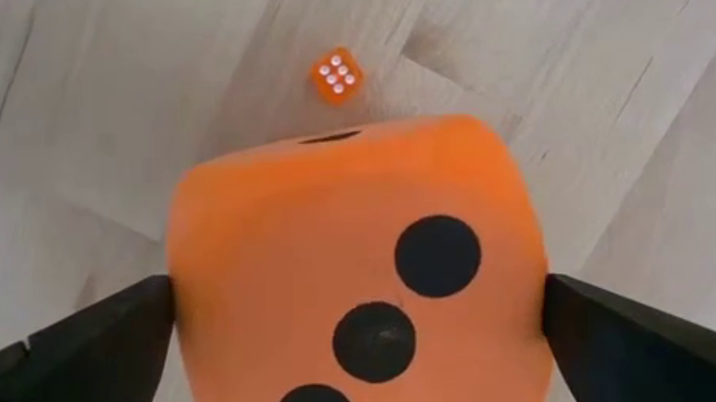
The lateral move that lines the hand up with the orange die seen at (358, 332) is 0.002 m to the left.
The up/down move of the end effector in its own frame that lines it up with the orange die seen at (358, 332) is 0.003 m down.
